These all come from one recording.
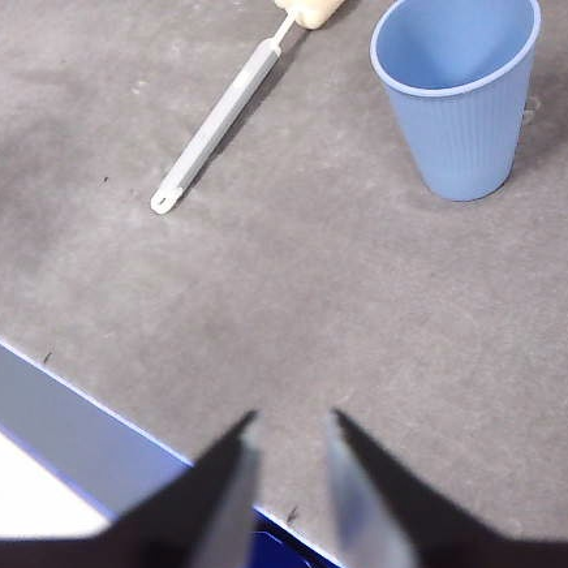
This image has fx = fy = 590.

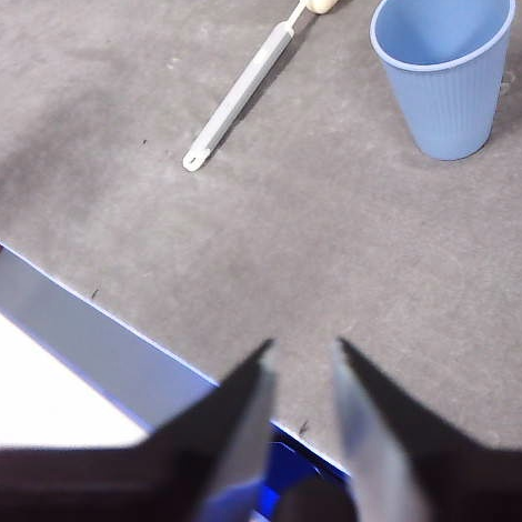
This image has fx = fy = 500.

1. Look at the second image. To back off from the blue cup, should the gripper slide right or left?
left
